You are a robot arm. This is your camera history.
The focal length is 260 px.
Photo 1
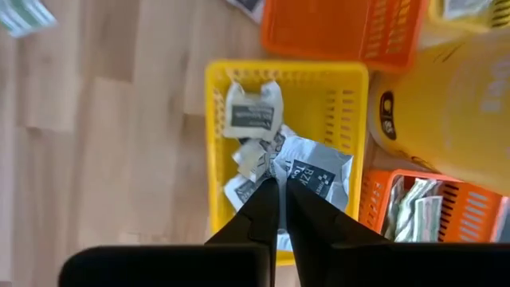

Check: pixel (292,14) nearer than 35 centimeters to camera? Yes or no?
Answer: yes
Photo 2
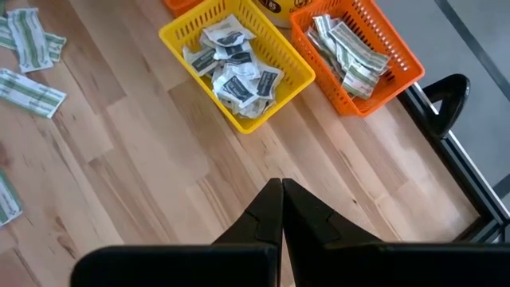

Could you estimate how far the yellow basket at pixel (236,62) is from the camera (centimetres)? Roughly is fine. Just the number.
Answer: 32
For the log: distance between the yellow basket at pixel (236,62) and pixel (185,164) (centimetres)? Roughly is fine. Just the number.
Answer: 14
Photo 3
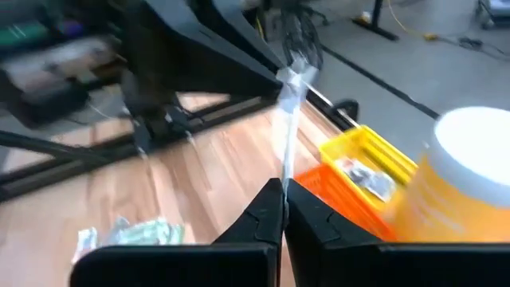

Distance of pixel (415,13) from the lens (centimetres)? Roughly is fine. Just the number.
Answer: 309
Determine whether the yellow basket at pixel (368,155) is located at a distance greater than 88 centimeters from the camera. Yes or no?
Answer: no
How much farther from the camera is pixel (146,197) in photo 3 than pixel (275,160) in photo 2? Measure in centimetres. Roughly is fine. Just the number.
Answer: 15
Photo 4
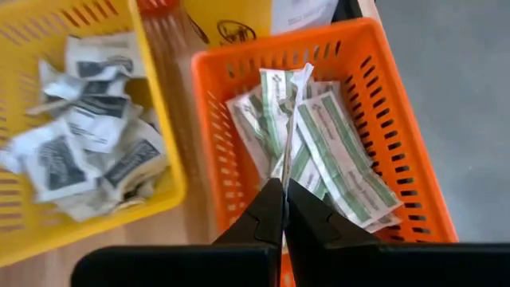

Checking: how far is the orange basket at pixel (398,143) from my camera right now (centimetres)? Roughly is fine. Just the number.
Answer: 15
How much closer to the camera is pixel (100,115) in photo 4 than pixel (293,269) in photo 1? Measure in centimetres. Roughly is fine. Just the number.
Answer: 10
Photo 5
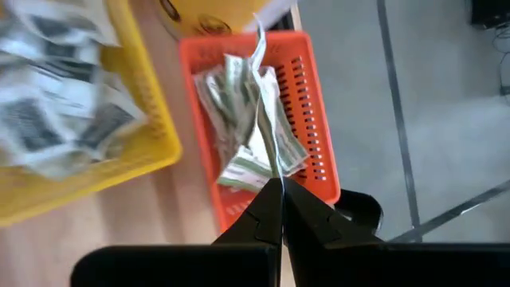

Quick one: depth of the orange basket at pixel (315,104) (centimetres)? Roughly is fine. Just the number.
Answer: 23
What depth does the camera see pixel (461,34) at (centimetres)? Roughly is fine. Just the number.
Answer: 191
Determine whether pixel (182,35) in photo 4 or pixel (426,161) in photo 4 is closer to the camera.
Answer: pixel (426,161) in photo 4
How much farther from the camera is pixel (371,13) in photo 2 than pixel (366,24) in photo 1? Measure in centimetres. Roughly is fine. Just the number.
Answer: 11
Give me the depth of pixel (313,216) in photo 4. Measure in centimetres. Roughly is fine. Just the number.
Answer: 7
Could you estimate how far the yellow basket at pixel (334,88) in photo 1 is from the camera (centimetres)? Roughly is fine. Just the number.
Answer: 21
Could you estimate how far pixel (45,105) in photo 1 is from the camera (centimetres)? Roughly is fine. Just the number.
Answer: 21
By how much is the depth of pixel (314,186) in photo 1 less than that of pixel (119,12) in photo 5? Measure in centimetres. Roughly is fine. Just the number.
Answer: 6
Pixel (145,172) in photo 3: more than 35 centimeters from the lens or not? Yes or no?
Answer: yes
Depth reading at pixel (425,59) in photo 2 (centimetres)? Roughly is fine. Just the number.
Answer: 141
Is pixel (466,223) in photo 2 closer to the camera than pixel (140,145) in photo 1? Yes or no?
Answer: no
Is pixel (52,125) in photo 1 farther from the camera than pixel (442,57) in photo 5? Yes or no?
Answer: no
